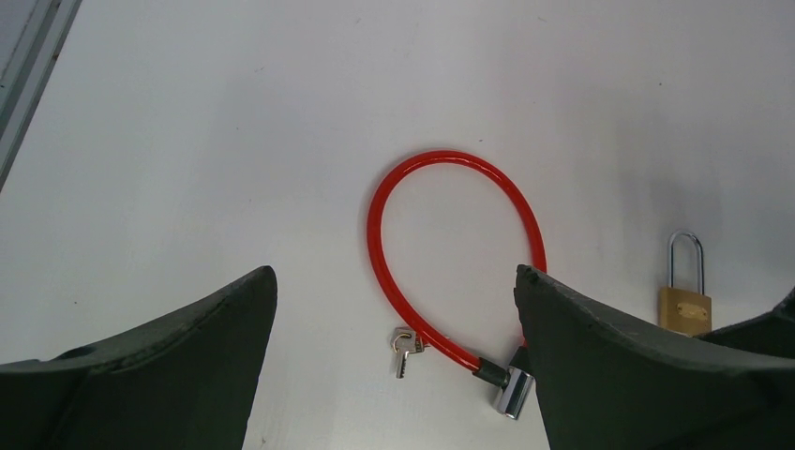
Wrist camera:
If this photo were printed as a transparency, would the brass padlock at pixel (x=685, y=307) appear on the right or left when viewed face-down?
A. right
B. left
B.
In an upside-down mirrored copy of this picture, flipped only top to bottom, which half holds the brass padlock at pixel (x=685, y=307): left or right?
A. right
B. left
A.
